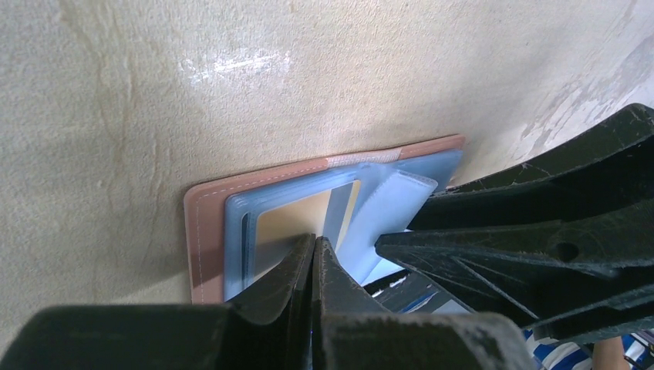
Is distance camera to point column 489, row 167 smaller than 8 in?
Nope.
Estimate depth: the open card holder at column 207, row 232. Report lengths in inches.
~4.8 in.
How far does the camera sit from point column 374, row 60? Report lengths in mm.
~126 mm.
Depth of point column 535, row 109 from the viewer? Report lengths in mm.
~243 mm.
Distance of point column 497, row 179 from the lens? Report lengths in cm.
~16.0 cm.
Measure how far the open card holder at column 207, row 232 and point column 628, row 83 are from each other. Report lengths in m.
~0.444 m.
